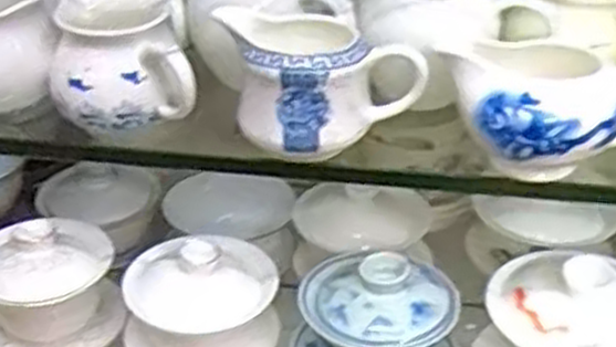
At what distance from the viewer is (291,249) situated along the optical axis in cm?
63.2

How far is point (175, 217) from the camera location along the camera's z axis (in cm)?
64.3

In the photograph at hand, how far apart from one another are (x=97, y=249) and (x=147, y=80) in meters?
0.147

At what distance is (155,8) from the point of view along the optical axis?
1.624 feet

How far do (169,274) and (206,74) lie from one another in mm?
133

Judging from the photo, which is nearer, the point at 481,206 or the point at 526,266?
the point at 526,266

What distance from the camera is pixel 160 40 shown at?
0.458m

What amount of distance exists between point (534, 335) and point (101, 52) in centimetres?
28.3

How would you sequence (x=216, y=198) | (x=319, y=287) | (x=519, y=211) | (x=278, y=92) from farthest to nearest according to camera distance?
(x=216, y=198), (x=519, y=211), (x=319, y=287), (x=278, y=92)

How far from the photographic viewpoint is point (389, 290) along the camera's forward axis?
51.6 cm

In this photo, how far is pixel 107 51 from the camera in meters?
0.462

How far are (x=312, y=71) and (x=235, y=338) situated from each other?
20.2 centimetres

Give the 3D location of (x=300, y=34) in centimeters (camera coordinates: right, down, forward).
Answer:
(-0.4, -7.4, 47.8)

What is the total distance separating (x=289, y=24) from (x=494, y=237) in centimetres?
24.1

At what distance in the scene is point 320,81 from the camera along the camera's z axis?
428mm

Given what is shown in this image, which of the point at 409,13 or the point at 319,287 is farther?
the point at 319,287

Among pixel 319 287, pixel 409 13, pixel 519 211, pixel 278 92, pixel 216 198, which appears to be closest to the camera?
pixel 278 92

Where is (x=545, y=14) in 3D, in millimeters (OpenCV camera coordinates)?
(123, -82, 475)

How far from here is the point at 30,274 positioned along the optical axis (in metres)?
0.536

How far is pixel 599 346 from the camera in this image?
1.611 ft

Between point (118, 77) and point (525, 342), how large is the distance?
0.267 m

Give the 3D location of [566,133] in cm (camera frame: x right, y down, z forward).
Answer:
(11.6, -1.8, 40.8)

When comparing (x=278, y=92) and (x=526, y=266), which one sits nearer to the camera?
(x=278, y=92)
